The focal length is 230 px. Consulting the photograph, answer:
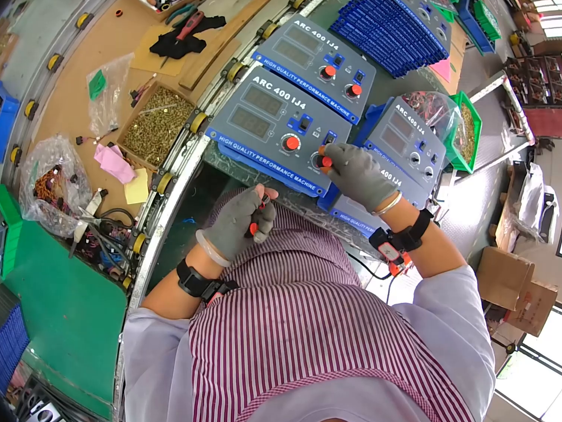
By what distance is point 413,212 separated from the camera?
0.976 ft

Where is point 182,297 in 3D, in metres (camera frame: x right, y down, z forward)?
(-0.138, 0.121, 0.283)

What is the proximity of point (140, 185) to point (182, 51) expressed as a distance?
345mm

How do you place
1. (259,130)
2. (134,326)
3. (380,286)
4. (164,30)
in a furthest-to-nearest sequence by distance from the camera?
(380,286)
(164,30)
(259,130)
(134,326)

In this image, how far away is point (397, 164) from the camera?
0.44 m

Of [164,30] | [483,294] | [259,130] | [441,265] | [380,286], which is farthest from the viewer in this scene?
[483,294]

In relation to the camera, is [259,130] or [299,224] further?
[299,224]

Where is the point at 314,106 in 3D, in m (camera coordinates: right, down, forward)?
(0.057, -0.181, 0.366)

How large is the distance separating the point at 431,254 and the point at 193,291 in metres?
0.35

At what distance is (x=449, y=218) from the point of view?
71.47 inches

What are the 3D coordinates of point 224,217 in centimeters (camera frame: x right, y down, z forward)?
(-7.6, 0.9, 30.4)

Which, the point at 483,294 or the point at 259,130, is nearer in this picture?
the point at 259,130

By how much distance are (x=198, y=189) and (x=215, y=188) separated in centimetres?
9.5

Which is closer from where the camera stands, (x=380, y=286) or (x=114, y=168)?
(x=114, y=168)

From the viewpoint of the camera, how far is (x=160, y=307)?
0.27m

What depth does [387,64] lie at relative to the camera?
0.46 metres

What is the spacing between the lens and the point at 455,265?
25.8 centimetres

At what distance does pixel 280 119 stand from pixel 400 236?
267 millimetres

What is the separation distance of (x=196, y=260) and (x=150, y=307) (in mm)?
107

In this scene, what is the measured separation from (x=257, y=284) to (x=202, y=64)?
48.8 cm

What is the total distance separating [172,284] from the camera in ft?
0.94

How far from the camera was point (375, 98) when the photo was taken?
51.2 cm

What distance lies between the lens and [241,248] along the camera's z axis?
326 mm
